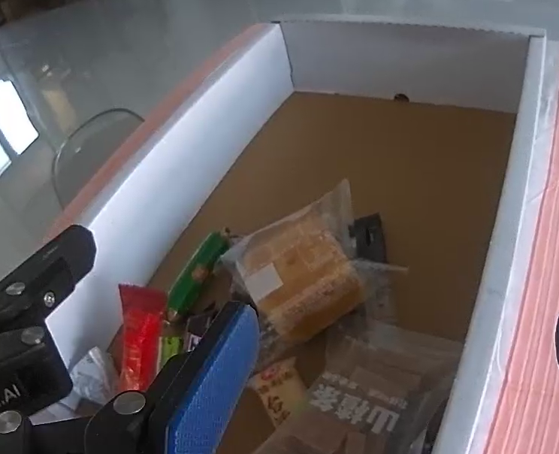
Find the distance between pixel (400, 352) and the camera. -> 27.8 centimeters
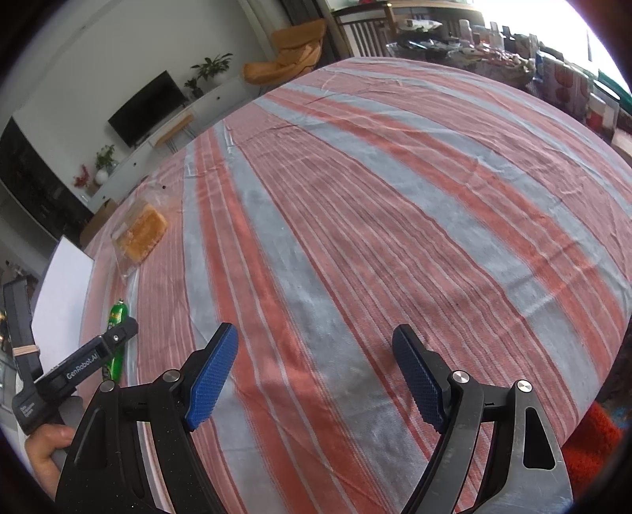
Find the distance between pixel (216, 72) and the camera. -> 191.7 centimeters
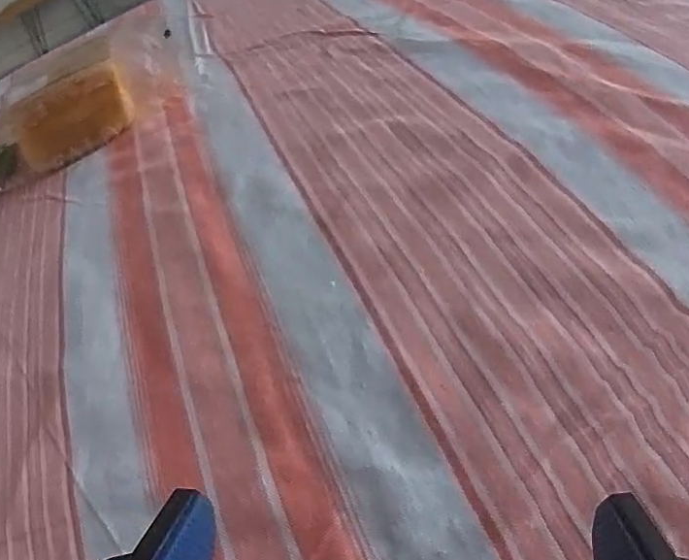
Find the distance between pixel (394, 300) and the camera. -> 18.9 centimeters
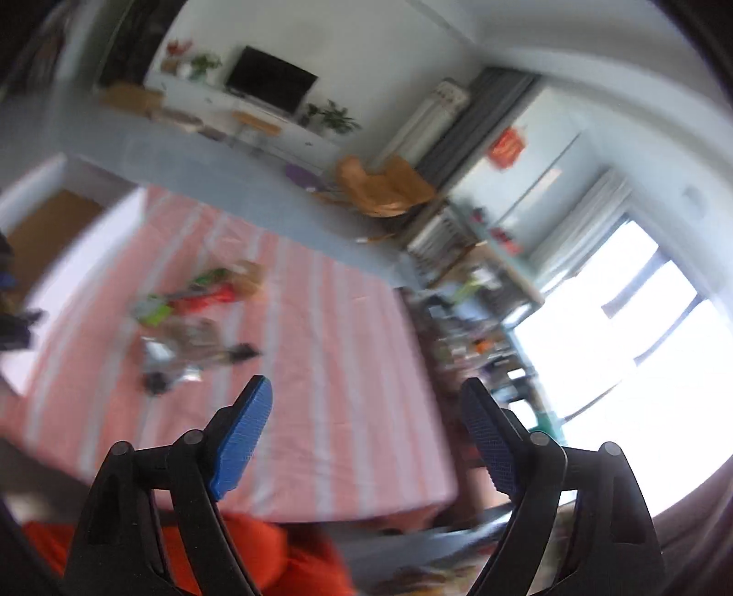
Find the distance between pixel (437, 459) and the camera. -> 54.1 centimeters
